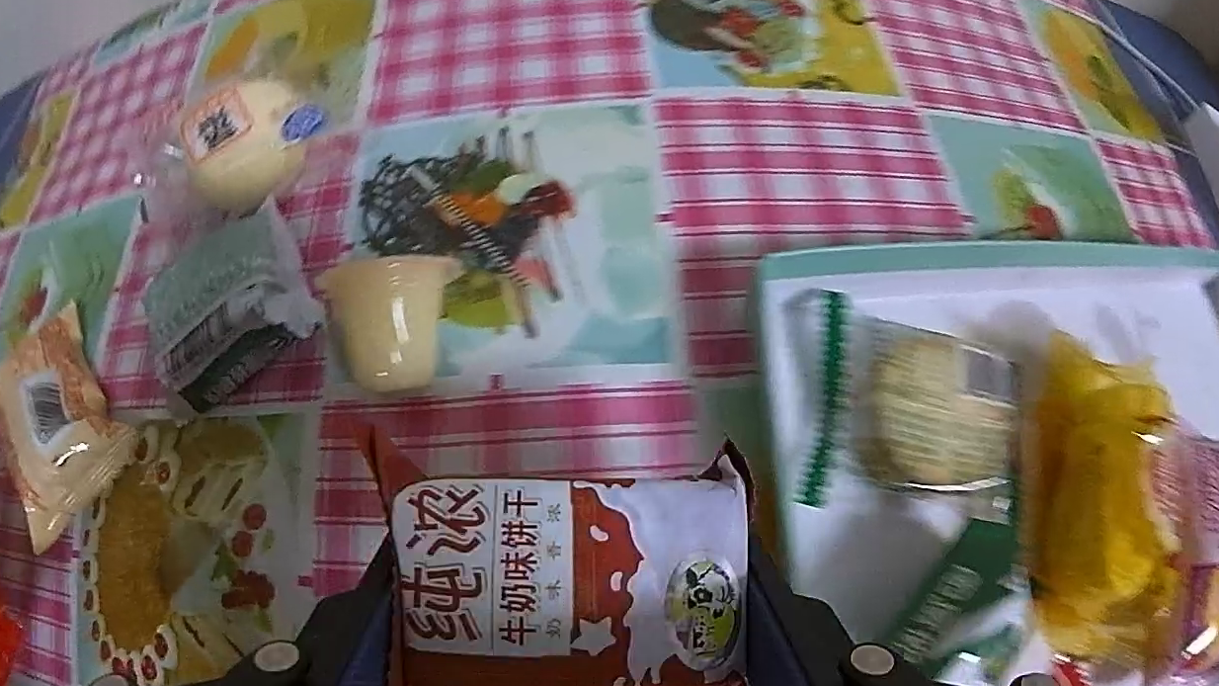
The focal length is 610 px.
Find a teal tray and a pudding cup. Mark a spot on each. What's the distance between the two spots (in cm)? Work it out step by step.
Teal tray: pixel (770, 316), depth ≈ 16.4 cm
Pudding cup: pixel (389, 326), depth ≈ 17.3 cm
Offset in the image plane ≈ 10.9 cm
Depth offset = 17.3 - 16.4 = 0.9 cm
Total distance = √(offset in the image plane² + depth offset²) = √(10.9² + 0.9²) = 10.9 cm
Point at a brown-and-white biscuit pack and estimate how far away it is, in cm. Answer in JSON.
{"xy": [572, 598], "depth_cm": 9.6}
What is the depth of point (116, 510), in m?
0.191
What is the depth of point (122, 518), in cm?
19.0
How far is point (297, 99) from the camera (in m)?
0.209
